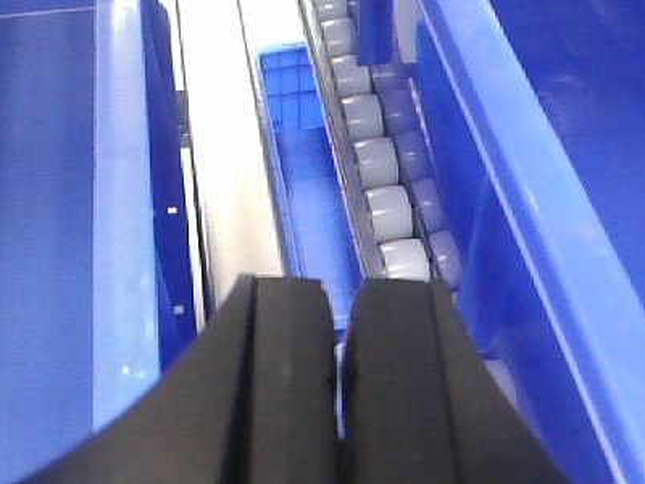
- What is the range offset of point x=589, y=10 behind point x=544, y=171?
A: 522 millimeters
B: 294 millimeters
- B
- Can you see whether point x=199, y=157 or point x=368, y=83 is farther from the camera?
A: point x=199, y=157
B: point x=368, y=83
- B
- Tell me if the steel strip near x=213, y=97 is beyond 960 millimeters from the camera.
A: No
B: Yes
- A
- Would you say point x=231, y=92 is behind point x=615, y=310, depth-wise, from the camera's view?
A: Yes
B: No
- A
